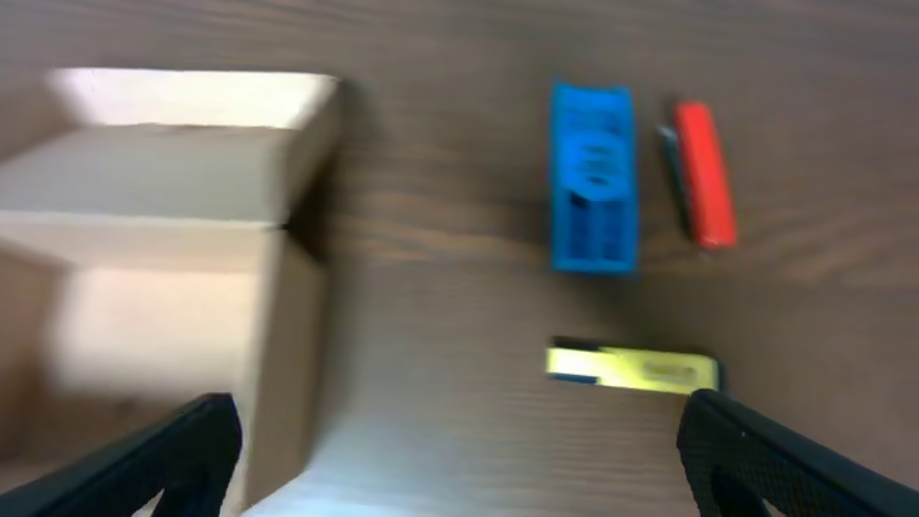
For alignment with the blue clip, the direction of travel is right.
The fingertips would draw level with the blue clip after a forward move of 0.25 m.
